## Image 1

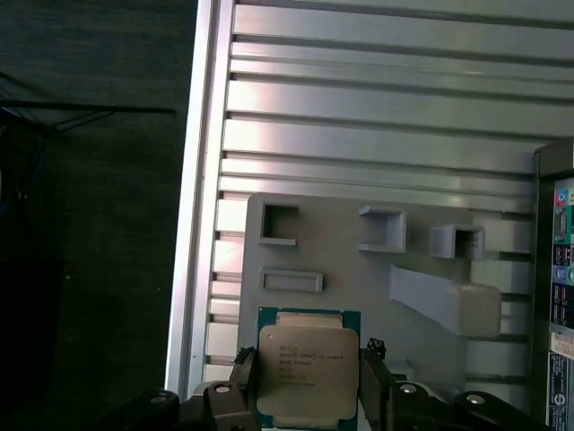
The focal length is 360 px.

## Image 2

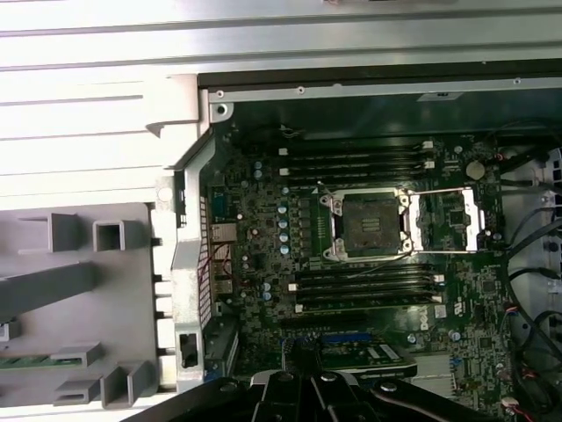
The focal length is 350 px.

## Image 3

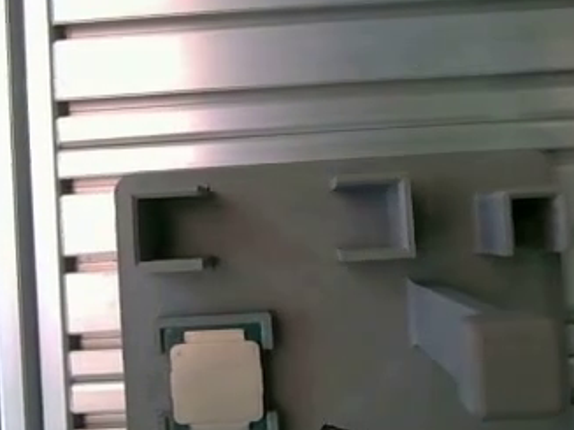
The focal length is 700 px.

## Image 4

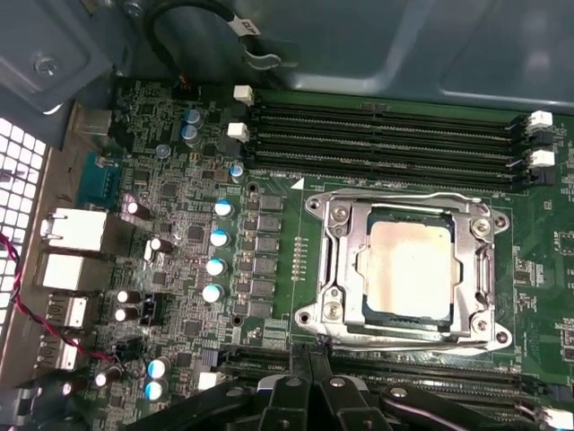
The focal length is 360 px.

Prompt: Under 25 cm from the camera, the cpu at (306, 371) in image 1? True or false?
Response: True

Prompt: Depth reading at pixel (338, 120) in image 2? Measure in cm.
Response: 29.4 cm

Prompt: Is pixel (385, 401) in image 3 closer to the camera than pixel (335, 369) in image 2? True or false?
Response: False

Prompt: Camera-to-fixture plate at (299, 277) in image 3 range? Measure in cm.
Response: 34.5 cm

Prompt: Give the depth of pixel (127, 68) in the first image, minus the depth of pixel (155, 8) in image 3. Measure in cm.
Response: 85.7 cm

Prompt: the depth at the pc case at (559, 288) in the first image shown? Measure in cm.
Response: 31.6 cm

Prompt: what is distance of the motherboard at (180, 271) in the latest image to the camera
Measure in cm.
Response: 17.7 cm

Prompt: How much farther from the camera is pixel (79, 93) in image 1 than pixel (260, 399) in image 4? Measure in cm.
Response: 110.3 cm

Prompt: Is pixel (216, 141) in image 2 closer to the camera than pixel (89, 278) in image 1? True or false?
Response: True

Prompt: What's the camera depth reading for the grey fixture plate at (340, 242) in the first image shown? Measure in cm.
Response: 33.9 cm

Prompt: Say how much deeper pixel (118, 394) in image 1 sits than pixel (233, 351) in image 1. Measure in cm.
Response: 80.4 cm

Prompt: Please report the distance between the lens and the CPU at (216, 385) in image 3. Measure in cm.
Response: 32.9 cm

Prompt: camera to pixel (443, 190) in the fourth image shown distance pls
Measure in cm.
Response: 18.2 cm

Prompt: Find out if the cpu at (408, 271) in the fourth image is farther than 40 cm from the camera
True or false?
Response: False

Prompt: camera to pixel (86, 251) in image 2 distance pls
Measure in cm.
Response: 37.1 cm

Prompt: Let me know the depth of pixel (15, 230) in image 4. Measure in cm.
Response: 13.8 cm

